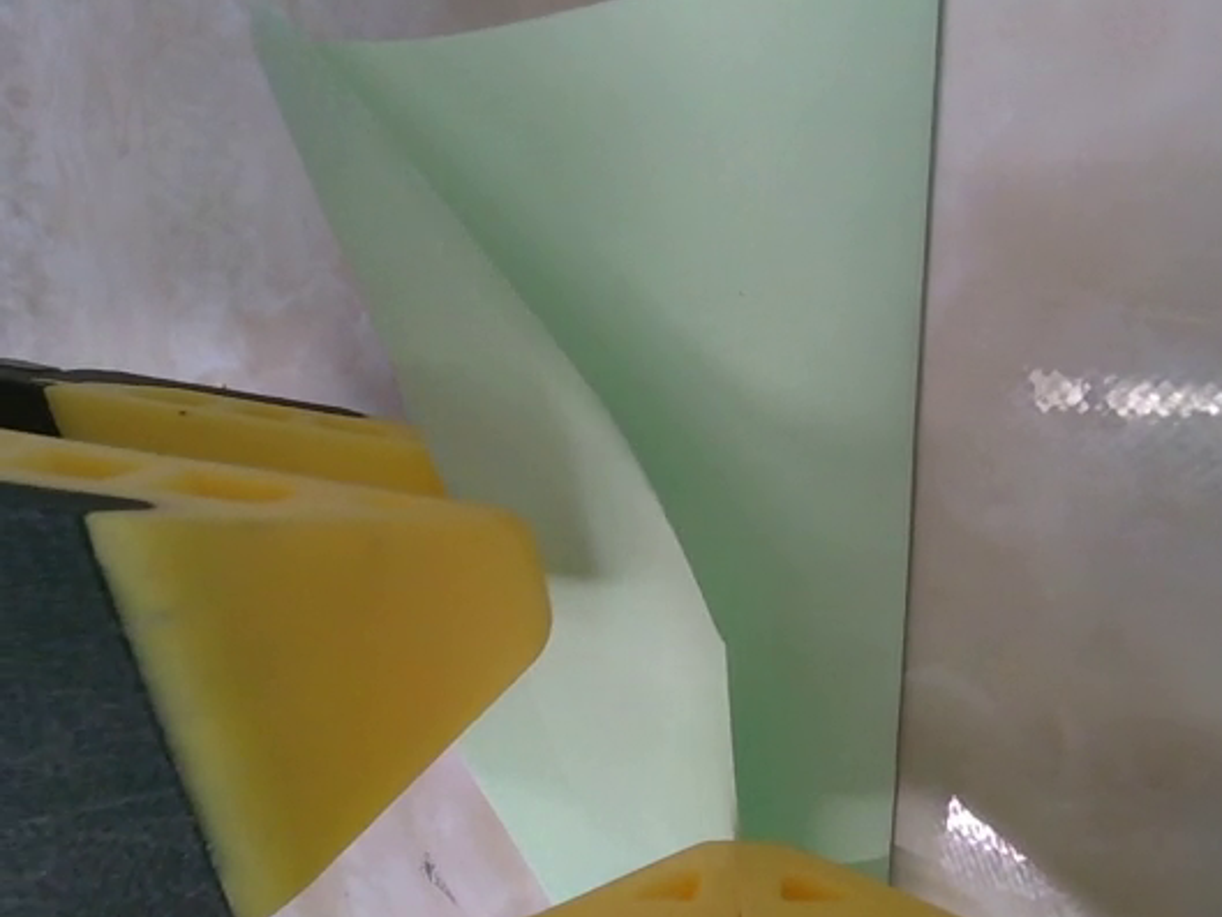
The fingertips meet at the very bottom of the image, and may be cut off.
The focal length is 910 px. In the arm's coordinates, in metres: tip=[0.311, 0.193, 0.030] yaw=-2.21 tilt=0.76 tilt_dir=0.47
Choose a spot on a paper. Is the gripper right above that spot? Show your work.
Paper: at (689, 165)
Where the gripper would land: (851, 825)
Error right in the image ~ -0.019 m
Error up in the image ~ 0.077 m
Image right, in the arm's axes = (cos(yaw), sin(yaw)) = (cos(-2.21), sin(-2.21)) = (-0.597, -0.803)
Image up, in the arm's axes = (-sin(yaw), cos(yaw)) = (0.803, -0.597)
Move = error right * image right + error up * image up = -0.019 * (-0.597, -0.803) + 0.077 * (0.803, -0.597) = (0.073, -0.031) m
Target = tip + move = (0.311, 0.193) + (0.073, -0.031) = (0.384, 0.162) m
Length of the move = sqrt(0.073**2 + (-0.031)**2) = 0.079 m
Lined up (within 0.02 m)? 0.079 >= 0.02, so no
